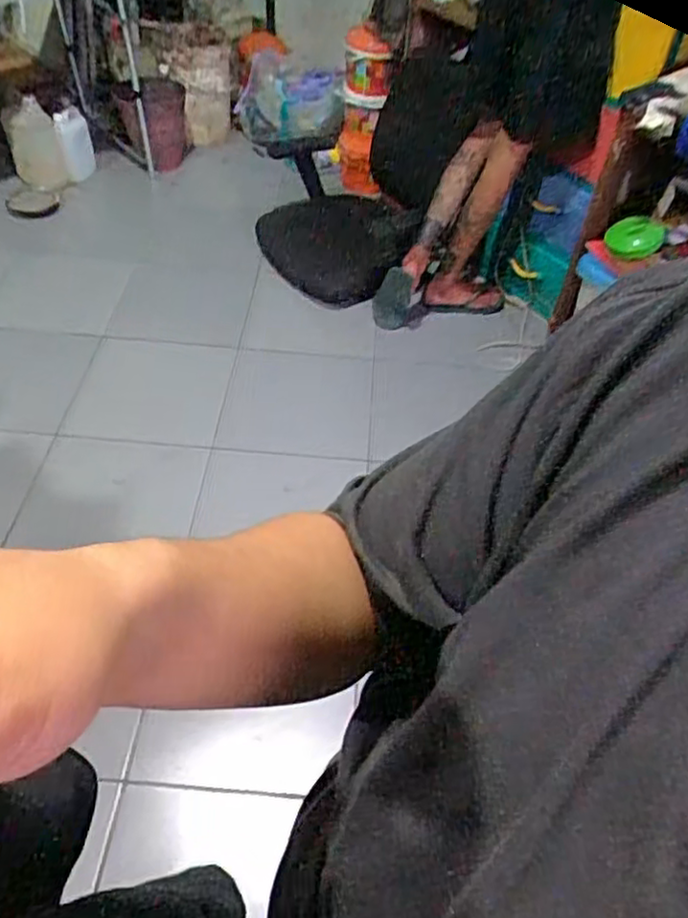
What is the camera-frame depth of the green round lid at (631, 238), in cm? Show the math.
Edge pixels: (603, 238), (666, 238)
Physical size across the line of sight ≈ 14.4 cm
Size in pixels = 666 - 603 = 63 px
Focal length ≈ 680 px
Distance = focal length * physical size / size in pixels = 680 * 14.4 / 63 = 155.4 cm
